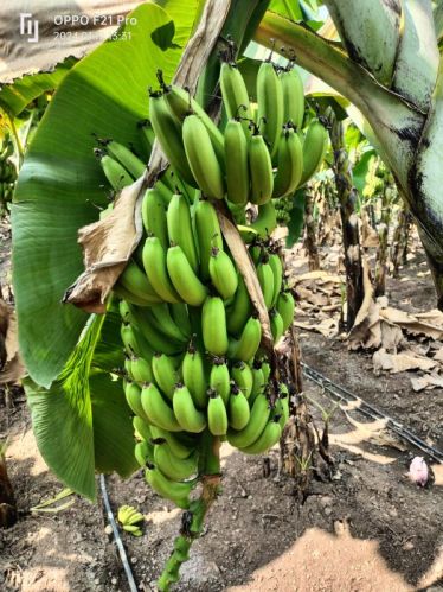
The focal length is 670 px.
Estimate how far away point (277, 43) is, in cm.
138.7
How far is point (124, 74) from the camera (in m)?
1.376
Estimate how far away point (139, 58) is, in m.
1.388
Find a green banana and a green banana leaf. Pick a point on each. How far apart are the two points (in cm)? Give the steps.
Green banana: at (270, 104), depth ≈ 125.3 cm
Green banana leaf: at (84, 414), depth ≈ 152.5 cm
Offset in the image plane ≈ 74.2 cm
Depth offset = 152.5 - 125.3 = 27.2 cm
Total distance = √(offset in the image plane² + depth offset²) = √(74.2² + 27.2²) = 79.0 cm
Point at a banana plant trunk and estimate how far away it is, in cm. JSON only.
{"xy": [348, 221], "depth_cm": 346.0}
